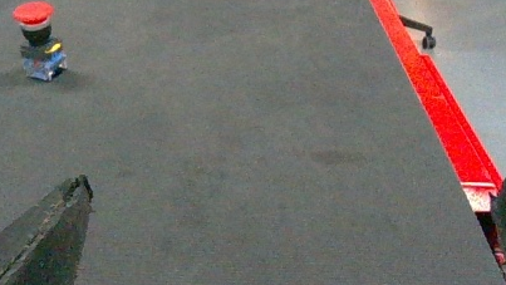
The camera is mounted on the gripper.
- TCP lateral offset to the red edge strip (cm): right: 18.8
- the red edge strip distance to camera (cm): 43.0
